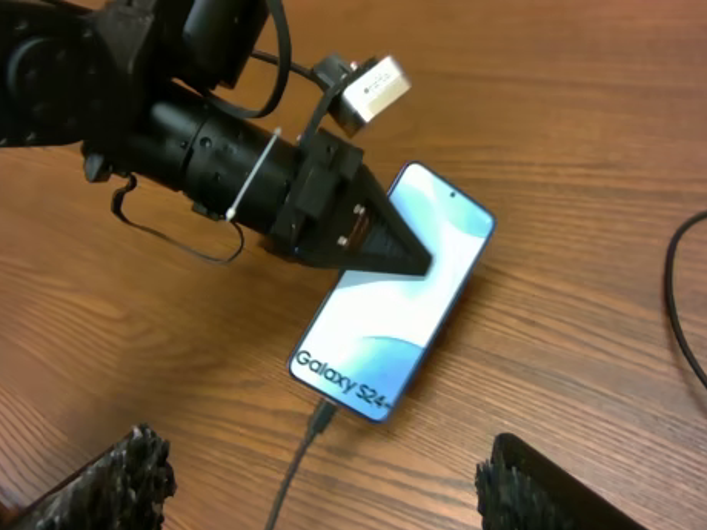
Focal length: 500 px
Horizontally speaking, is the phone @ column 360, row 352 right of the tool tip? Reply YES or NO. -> YES
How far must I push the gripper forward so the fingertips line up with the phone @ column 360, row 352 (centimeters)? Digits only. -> 19.1
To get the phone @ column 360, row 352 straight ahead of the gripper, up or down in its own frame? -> down
